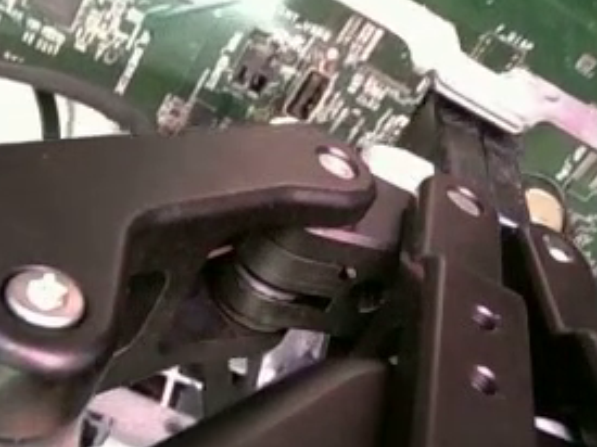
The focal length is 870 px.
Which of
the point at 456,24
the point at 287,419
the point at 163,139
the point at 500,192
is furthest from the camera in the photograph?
the point at 456,24

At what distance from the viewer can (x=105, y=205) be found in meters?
0.087

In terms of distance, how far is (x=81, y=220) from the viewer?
83 millimetres

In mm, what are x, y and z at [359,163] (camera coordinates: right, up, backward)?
(8, 8, -116)

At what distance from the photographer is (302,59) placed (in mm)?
200

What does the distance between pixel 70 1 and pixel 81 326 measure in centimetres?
14.2

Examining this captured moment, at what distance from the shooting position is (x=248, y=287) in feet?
0.362

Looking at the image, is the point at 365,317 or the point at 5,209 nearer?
the point at 5,209

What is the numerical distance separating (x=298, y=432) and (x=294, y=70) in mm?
137

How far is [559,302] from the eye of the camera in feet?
0.360

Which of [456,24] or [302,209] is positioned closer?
[302,209]

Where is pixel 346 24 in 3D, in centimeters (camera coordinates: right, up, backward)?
(1.1, 4.5, -19.5)

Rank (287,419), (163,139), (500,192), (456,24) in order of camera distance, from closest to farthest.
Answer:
(287,419) < (163,139) < (500,192) < (456,24)

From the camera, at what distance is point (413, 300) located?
0.311 ft

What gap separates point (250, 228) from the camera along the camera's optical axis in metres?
0.104

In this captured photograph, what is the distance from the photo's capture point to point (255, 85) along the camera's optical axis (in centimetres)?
20.2

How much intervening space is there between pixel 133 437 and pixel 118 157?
7.8 centimetres

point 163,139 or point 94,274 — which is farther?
point 163,139

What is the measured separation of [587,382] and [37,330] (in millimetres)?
58

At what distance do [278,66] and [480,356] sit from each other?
5.07 inches

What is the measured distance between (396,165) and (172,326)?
2.04 inches

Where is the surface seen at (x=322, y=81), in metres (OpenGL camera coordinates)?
(0.005, 0.031, -0.190)

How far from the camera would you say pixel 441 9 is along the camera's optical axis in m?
0.191
